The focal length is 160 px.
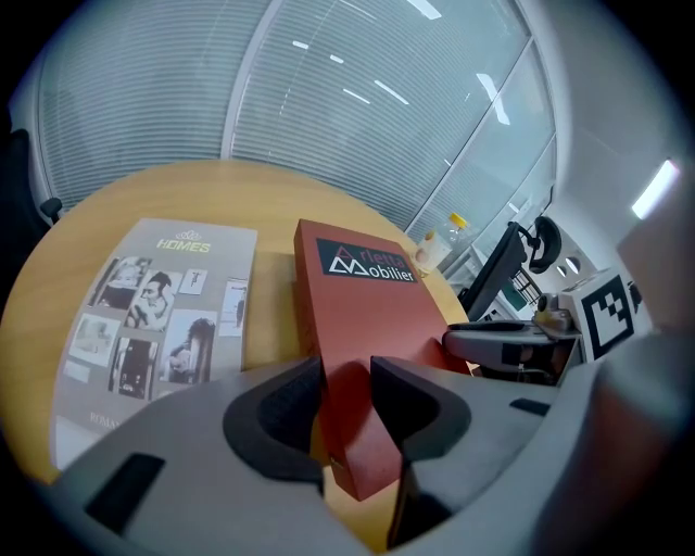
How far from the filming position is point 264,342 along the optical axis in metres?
0.147

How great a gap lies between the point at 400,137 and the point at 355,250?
2.632ft

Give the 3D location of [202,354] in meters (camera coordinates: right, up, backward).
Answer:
(-0.103, -0.055, -0.089)

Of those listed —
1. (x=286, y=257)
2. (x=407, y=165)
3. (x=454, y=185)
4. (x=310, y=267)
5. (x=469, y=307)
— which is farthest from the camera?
(x=454, y=185)

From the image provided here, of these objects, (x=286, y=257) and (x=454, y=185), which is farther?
(x=454, y=185)

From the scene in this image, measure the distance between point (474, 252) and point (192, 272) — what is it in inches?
66.62

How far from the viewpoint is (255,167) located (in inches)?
18.62

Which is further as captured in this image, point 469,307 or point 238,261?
point 469,307

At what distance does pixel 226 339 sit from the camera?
4.10 inches

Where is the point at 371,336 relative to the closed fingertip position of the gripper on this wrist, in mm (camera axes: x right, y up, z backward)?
(12, 9, -12)

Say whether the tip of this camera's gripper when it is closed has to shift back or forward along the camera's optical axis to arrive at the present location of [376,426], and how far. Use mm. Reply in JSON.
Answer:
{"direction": "back", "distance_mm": 22}

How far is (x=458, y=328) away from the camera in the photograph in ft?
0.555

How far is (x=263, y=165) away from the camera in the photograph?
51.4cm

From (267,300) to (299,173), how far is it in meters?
0.614

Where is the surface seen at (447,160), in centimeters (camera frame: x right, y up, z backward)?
(59.0, 68.6, -74.1)

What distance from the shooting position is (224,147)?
0.421 m

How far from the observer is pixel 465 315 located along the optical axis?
376 millimetres

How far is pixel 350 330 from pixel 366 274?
57 mm

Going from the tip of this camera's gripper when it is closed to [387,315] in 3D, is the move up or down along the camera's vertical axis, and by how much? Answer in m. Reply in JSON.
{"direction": "up", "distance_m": 0.021}

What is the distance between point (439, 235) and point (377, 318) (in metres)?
0.303

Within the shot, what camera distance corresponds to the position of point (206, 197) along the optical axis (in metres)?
0.260

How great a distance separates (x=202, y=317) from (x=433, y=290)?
1.413 feet

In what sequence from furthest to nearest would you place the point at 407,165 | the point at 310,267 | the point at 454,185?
1. the point at 454,185
2. the point at 407,165
3. the point at 310,267

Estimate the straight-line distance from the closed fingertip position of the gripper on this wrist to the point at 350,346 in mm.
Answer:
7

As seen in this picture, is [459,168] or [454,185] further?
[454,185]

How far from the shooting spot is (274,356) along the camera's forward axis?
0.468 feet

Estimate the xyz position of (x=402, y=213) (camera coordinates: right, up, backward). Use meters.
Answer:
(0.356, 0.412, -0.973)
